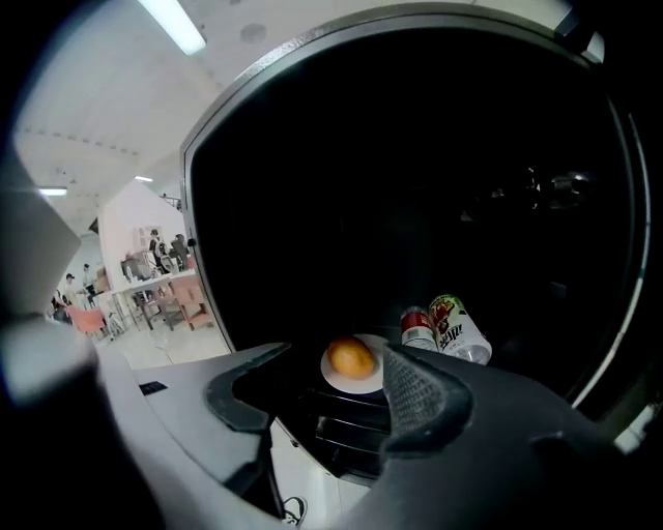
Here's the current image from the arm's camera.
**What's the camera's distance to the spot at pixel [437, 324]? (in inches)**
I'd say 10.9 inches.

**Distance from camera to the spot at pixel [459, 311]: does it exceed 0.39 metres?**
No

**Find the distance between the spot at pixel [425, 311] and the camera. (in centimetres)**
About 33.9 centimetres.

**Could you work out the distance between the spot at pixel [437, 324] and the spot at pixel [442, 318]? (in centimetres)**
1.7 centimetres

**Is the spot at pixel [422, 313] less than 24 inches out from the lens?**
Yes

